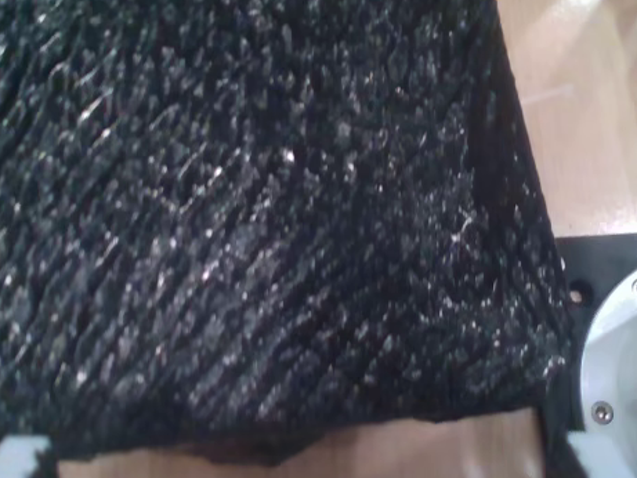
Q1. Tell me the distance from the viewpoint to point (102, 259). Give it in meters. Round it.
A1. Around 0.24 m.

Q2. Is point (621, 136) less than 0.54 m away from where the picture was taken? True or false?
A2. True.

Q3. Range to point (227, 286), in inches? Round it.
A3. Around 9 in.

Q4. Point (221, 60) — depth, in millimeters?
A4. Around 270 mm.

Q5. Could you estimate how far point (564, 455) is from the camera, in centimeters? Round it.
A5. Around 12 cm.

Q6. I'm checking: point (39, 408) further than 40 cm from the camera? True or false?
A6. False.

